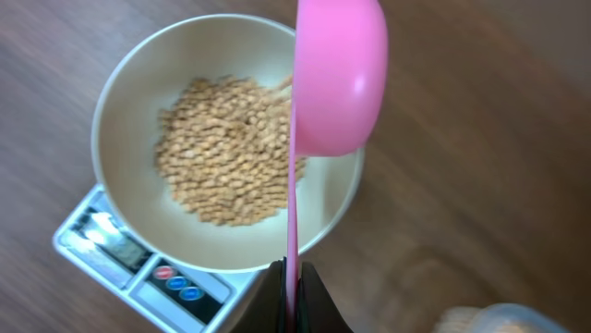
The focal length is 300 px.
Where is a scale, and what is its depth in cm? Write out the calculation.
Location: (186, 297)
Edges: (66, 221), (230, 311)
Size in pixels = √((230 − 66)² + (311 − 221)²) = 187 px
Physical size ≈ 15.6 cm
Distance = focal length × physical size / size in pixels = 300 × 15.6 / 187 = 25.0 cm
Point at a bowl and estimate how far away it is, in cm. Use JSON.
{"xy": [212, 46], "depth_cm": 21.9}
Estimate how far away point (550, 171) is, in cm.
34.9
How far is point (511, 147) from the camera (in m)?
0.345
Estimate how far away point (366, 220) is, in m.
0.304
